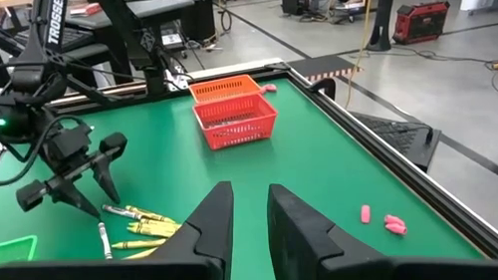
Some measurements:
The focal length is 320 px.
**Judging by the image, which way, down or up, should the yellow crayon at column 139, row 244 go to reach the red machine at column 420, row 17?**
up

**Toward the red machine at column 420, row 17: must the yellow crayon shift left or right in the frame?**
right

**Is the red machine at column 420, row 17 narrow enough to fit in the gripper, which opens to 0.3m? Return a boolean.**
false

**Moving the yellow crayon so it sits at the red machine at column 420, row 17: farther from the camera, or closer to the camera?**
farther

